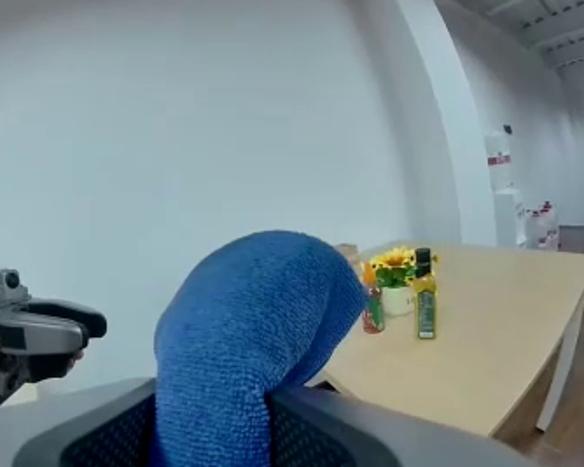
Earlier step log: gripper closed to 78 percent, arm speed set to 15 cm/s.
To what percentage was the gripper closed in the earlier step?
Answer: 78 percent
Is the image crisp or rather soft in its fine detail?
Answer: It is rather soft, with little fine detail.
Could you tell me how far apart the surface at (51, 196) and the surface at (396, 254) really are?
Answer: 48.9 inches
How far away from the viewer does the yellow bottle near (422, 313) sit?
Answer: 23.6 inches
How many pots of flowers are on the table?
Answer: There is one pot of flowers.
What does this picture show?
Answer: A gripper holds a blue cloth near a light wooden table with bottles and a pot of yellow flowers on it, in a white-walled room.
